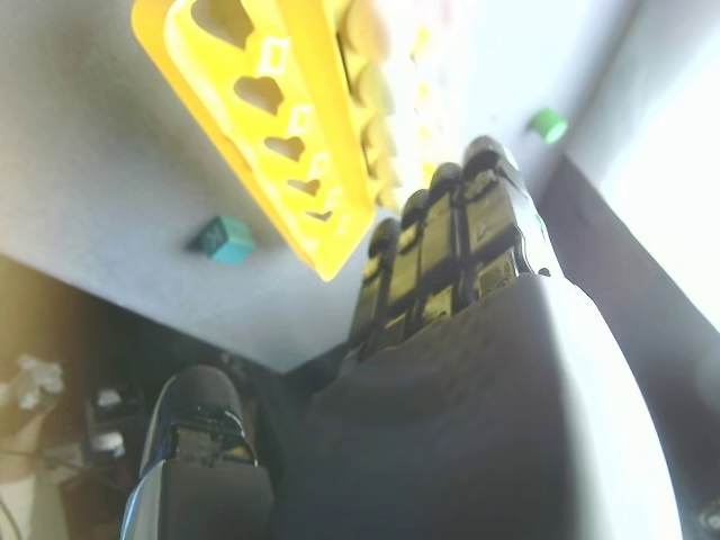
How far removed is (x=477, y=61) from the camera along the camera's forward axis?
1.146 ft

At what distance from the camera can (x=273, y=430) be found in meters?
0.681
